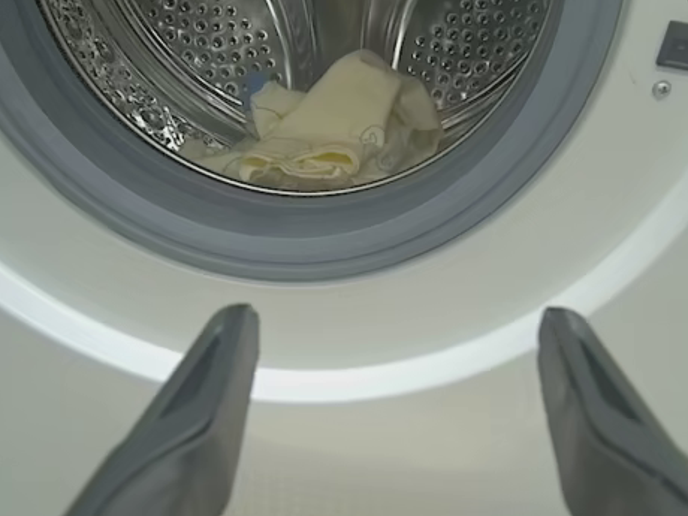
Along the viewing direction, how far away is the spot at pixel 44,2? It's about 42 centimetres away.
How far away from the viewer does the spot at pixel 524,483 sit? 47 centimetres.
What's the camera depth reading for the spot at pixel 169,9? I'd say 70 centimetres.
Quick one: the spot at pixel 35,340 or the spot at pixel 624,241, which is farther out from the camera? The spot at pixel 35,340, it's more distant.
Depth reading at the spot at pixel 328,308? 43 centimetres or so.
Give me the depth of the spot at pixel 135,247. I'd estimate 42 centimetres.
